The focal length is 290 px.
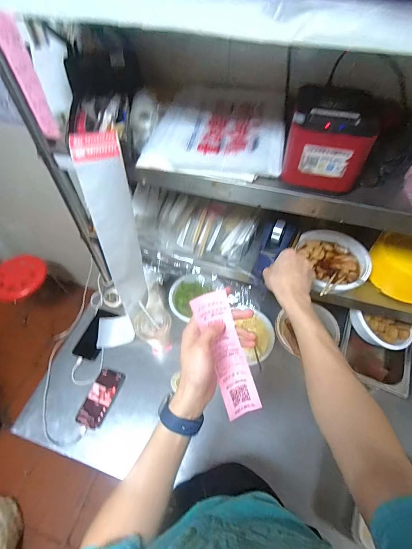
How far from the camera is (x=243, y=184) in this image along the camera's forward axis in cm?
50.7

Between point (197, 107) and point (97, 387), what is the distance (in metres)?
0.725

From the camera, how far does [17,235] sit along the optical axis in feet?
5.967

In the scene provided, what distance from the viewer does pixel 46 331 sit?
1.796 metres

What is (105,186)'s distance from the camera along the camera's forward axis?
51.5 cm

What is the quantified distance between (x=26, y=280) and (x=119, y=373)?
99.4 cm

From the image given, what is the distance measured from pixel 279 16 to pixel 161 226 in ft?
1.532

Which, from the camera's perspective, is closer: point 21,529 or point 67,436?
point 67,436

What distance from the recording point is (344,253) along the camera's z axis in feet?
2.231

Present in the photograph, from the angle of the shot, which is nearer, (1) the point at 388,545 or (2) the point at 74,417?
(1) the point at 388,545

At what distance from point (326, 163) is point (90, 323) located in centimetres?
76.6

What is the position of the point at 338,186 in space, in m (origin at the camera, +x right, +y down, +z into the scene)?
(0.215, -0.142, 0.468)

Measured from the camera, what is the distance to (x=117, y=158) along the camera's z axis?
50.2 cm

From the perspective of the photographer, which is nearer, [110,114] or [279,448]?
[110,114]

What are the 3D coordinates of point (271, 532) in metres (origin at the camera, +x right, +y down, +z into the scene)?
(0.082, 0.325, 0.364)

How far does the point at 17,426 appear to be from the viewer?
0.729 meters

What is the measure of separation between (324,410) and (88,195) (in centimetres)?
50.2

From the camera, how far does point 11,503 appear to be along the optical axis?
124.2 centimetres

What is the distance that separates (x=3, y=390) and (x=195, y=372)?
1801 millimetres

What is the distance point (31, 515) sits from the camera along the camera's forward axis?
3.997ft

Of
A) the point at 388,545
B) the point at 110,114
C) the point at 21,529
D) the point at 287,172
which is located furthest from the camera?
the point at 21,529

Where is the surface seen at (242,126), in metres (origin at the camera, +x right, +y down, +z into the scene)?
(0.071, -0.290, 0.567)

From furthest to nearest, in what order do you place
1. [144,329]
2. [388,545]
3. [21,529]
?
[21,529]
[144,329]
[388,545]
